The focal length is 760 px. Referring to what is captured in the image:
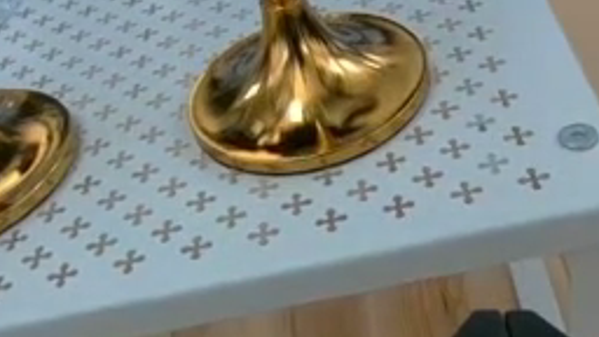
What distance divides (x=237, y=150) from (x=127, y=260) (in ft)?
0.129

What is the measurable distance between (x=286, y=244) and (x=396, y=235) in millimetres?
27

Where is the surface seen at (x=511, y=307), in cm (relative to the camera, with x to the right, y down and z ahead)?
(9.7, 6.4, 33.4)

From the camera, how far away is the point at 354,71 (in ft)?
0.689

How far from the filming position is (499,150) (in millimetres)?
191

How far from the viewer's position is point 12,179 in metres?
0.219

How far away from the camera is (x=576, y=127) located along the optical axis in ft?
0.624

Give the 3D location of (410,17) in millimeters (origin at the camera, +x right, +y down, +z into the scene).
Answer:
(37, -50, 251)

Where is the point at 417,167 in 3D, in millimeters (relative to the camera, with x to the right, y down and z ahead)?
(31, 0, 194)

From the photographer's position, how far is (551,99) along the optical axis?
20.1cm

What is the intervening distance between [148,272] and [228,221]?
0.023 meters

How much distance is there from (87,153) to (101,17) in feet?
0.275

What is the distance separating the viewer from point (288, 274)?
18.1 centimetres

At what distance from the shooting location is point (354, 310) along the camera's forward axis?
0.356 meters

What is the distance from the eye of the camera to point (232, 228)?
19.5 centimetres

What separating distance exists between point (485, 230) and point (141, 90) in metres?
0.130

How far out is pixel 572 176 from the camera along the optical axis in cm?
17.8

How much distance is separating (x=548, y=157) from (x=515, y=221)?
0.023 meters

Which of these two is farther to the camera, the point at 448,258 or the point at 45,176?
the point at 45,176

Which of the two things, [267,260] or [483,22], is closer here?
[267,260]
